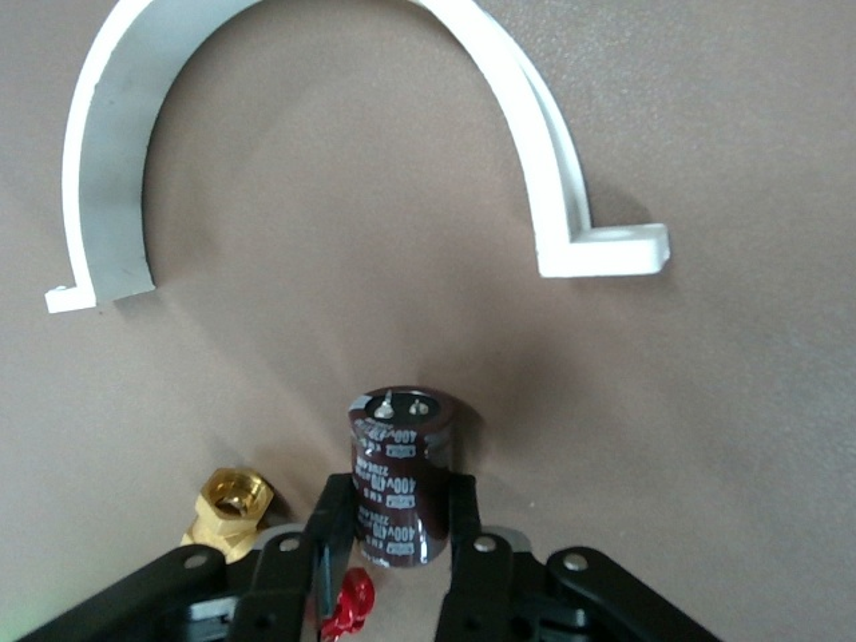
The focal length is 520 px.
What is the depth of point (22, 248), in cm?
21.4
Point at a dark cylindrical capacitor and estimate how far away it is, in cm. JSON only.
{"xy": [403, 421], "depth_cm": 14.0}
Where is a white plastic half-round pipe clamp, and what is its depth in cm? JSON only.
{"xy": [143, 43], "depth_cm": 14.7}
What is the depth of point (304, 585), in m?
0.098
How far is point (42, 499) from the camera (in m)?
0.261
